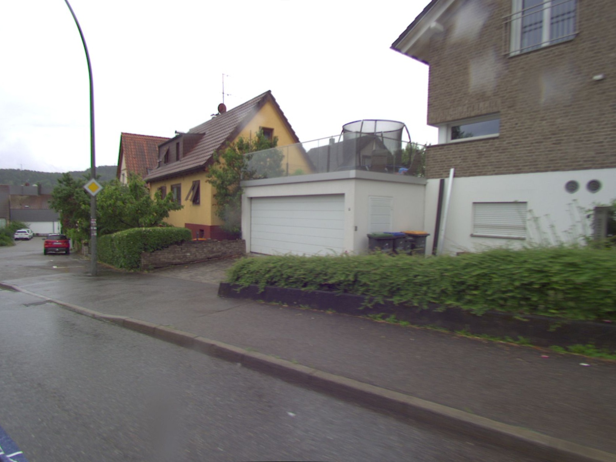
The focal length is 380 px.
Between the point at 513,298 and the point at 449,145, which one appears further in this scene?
the point at 449,145

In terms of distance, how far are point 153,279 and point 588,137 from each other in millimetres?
11673

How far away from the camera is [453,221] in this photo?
12.0 m

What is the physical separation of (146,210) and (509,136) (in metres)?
13.0

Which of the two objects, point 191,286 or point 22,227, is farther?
point 22,227

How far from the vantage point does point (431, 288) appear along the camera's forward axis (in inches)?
211

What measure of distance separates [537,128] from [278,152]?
9071mm

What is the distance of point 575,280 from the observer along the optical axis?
14.5ft

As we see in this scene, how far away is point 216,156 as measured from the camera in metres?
15.9

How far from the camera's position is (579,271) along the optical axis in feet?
14.5

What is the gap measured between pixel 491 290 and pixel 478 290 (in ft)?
0.50

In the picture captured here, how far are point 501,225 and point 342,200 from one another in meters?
4.47

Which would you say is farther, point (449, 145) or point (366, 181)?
point (449, 145)

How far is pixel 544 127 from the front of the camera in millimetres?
10129

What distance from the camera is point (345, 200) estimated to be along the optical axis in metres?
11.1

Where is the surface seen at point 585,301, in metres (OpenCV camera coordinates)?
(3.05, 0.75, 4.40)

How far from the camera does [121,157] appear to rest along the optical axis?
108ft

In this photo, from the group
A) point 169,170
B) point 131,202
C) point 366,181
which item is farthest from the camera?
point 169,170

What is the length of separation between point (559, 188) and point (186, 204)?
15019mm

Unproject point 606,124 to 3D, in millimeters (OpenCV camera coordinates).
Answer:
(6792, -2357, 9131)

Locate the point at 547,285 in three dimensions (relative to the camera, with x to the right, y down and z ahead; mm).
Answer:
(2735, 610, 4568)

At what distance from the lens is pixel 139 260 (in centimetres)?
1239

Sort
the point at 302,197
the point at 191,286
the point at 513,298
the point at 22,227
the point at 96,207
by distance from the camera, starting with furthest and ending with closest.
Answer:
the point at 22,227 → the point at 96,207 → the point at 302,197 → the point at 191,286 → the point at 513,298
